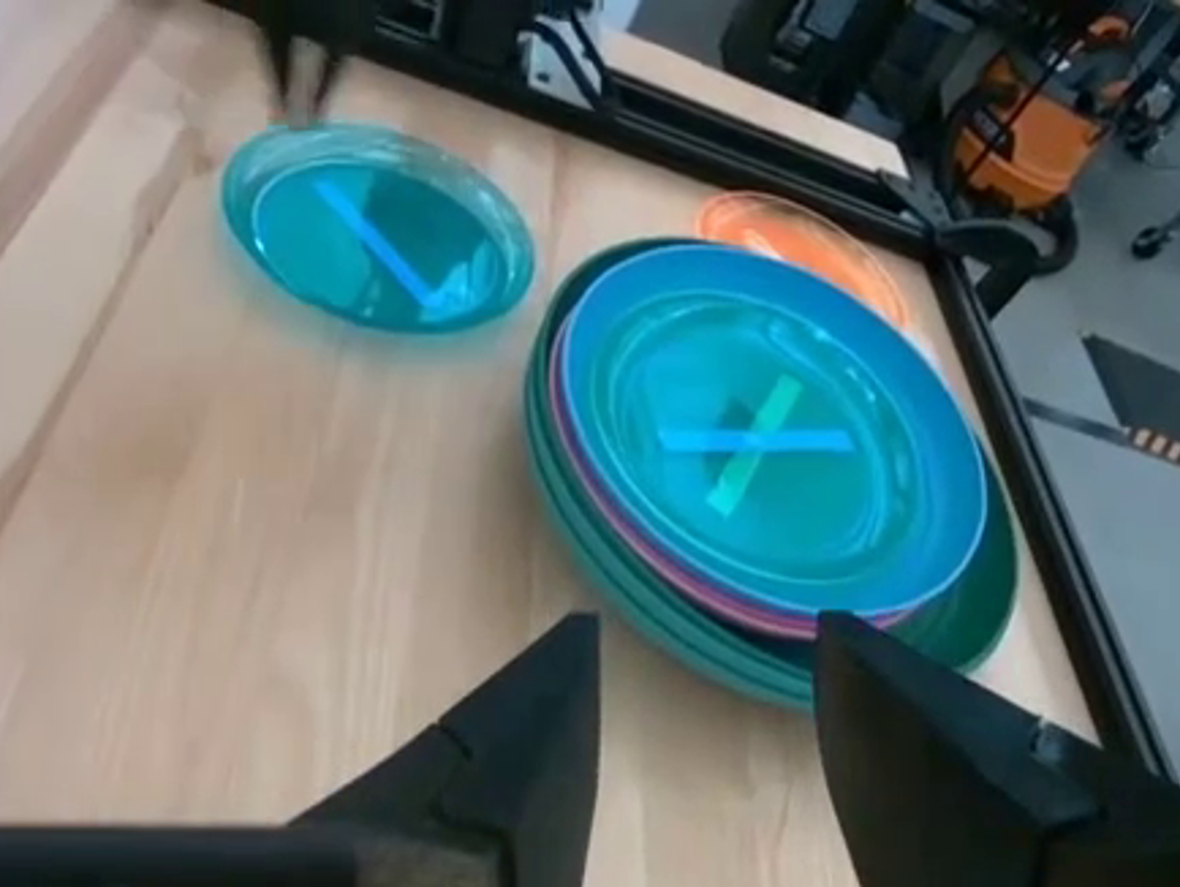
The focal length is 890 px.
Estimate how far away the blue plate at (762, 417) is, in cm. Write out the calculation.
Physical size: about 19.1 cm
Edge pixels: (590, 288), (951, 581)
Apparent size = sqrt((951 - 590)^2 + (581 - 288)^2) = 465 px
Depth = focal length * physical size / apparent size = 890 * 19.1 / 465 = 36.6 cm
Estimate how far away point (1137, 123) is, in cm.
373.2
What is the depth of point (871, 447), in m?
0.40
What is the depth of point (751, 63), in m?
2.55
